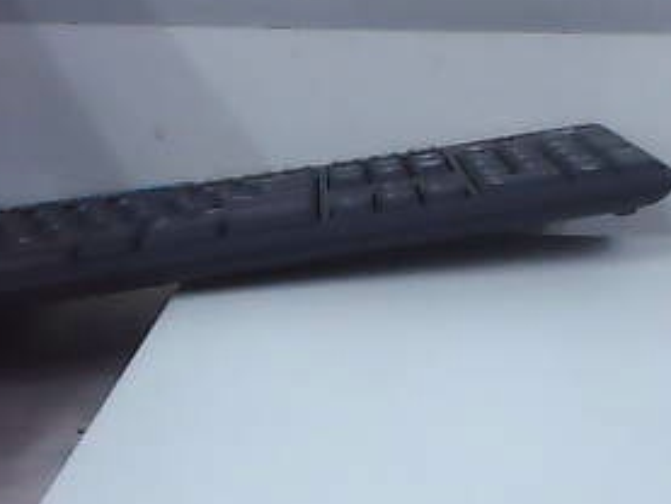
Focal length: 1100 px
Pixel (483, 371) lies at roughly 0.39 m from the camera.
Measured from the camera, the closer of pixel (623, 459) and pixel (81, 367) is pixel (623, 459).
Looking at pixel (410, 270) and pixel (330, 37), the camera sits closer to pixel (410, 270).
The depth at pixel (405, 129) is 0.58 m.
Pixel (8, 59) is at a depth of 0.60 m.
